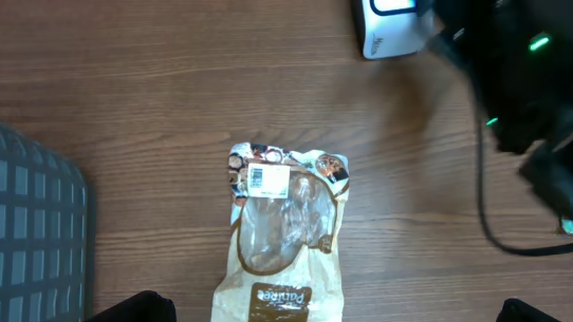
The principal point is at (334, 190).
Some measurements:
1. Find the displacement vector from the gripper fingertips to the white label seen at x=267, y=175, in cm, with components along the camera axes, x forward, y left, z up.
(31.5, 8.0, 5.2)
